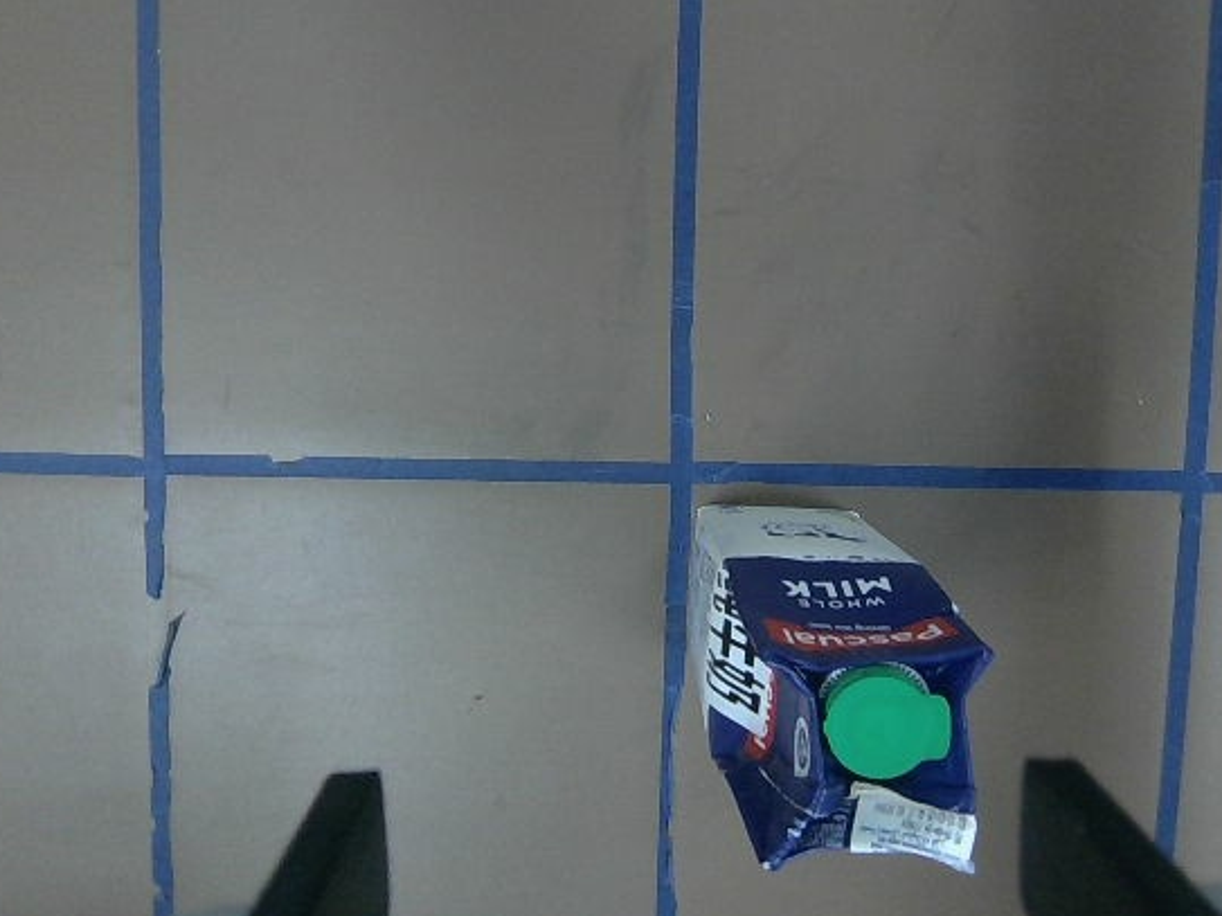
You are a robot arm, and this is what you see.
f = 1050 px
Does a 0.63 inches opening suffice to grasp the green cap at 887,725 across its width? Answer yes or no.
=> No.
how far away is the green cap at 887,725 from the camera in this shot
Give it in inches.
=> 11.7 inches from the camera.
